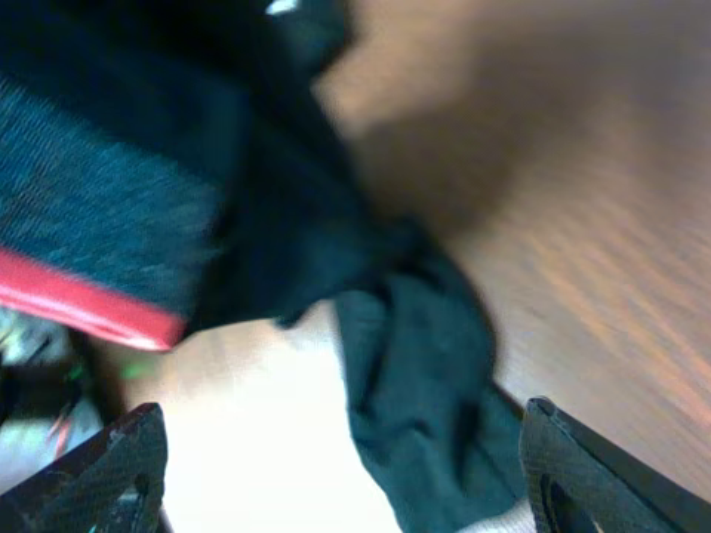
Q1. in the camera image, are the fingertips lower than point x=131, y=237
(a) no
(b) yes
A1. b

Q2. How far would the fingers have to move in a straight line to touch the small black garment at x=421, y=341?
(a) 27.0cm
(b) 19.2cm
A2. a

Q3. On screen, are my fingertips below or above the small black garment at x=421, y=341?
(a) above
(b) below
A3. b

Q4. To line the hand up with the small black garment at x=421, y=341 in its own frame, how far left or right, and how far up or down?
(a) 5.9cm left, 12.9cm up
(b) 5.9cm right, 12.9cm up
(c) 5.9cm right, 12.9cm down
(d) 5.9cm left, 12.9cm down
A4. c

